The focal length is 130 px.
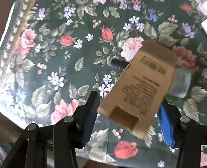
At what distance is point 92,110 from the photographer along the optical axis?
0.300 ft

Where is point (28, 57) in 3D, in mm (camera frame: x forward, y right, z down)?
(190, -127, -38)

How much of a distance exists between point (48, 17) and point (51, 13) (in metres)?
0.010

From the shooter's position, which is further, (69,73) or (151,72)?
(69,73)

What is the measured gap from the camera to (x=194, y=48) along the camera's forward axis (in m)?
0.150

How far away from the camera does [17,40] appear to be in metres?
0.202

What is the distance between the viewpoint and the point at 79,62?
0.568 feet

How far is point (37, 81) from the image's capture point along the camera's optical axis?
180 mm

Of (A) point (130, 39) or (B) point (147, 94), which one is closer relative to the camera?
(B) point (147, 94)

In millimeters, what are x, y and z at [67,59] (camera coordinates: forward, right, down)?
(177, -50, -33)

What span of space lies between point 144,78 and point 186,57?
0.109 m

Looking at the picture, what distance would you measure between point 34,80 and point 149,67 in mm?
166

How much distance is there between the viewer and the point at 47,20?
0.644 feet

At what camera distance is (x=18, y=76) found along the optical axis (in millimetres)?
188

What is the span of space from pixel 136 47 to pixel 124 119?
112mm

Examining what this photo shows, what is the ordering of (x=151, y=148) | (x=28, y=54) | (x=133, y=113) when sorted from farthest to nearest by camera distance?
(x=28, y=54), (x=151, y=148), (x=133, y=113)

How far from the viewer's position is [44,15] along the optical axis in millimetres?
199
